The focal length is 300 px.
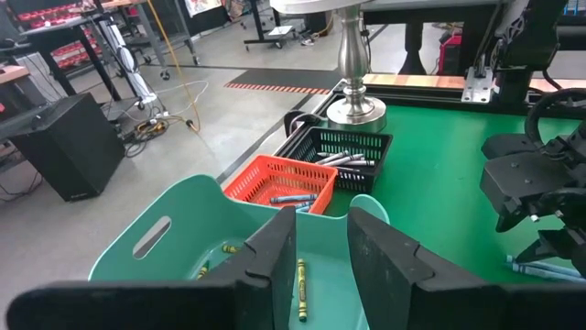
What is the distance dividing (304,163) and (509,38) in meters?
0.41

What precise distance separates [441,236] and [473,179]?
5.25 inches

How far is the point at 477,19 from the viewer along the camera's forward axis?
0.78m

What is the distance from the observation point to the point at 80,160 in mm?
1990

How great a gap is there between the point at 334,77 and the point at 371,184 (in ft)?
8.93

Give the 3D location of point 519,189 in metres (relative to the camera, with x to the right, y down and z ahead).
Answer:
(0.191, 0.018, 0.251)

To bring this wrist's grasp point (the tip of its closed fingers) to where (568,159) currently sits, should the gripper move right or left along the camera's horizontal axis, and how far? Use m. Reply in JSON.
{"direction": "right", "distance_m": 0.229}

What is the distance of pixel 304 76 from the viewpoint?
3.17 meters

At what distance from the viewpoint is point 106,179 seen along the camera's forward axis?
2220 millimetres

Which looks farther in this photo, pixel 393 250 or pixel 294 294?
pixel 294 294

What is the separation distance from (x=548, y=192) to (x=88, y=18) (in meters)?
3.40

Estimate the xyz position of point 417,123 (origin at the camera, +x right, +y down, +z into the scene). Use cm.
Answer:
(25.1, -9.1, 60.7)

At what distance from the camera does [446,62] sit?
2467mm

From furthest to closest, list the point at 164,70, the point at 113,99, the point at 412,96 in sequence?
1. the point at 164,70
2. the point at 113,99
3. the point at 412,96

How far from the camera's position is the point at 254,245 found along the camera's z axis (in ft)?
0.24

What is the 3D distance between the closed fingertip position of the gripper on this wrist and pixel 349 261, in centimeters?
28.5

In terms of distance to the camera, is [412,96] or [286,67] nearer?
[412,96]

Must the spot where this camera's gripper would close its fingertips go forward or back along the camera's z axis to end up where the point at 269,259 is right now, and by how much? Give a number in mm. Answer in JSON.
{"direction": "back", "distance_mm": 44}

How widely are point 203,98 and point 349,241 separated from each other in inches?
133.11

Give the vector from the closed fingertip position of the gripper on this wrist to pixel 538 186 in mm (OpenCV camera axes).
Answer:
(196, -3, 139)

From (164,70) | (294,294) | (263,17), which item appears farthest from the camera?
(263,17)

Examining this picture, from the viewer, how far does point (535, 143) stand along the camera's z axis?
0.31 m

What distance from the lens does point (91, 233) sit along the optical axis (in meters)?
1.80

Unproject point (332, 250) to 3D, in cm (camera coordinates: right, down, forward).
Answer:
(4.7, 10.4, 37.2)

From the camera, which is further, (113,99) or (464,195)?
(113,99)

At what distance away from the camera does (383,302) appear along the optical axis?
74 mm

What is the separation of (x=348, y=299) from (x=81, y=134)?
7.728 ft
